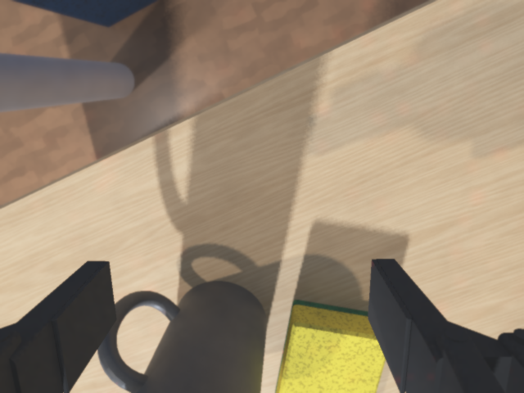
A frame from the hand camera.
Query: How much should the claw move across and up or down to aim at the sponge located at (329, 351) (inches)?
Result: right by 2.0, down by 4.0
Query: How much should the claw move across and up or down to aim at the mug located at (196, 342) (inches)?
Result: left by 1.2, down by 2.7
Query: How much should the claw move across and up or down to aim at the surface at (359, 342) (inches)?
Result: right by 2.7, down by 3.7
Query: left or right to line up w/ the surface at (160, 193)?
Result: left
